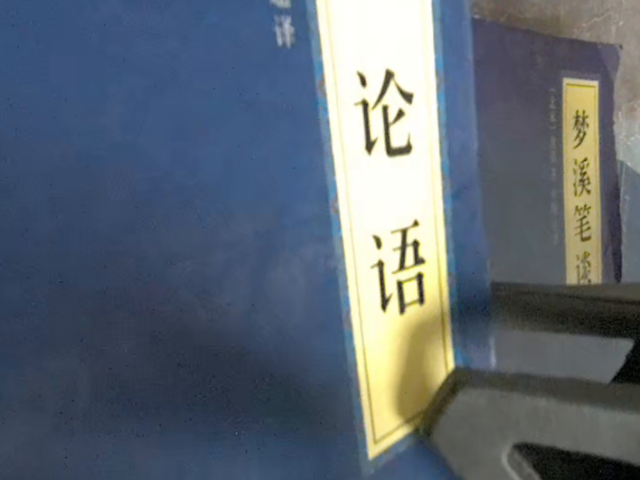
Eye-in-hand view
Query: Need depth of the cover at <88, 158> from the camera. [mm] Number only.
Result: 80
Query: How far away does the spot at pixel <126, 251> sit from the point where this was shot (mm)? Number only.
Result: 86
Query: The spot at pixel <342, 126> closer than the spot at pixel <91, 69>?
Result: Nope
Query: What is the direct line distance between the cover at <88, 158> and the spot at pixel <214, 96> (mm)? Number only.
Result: 22
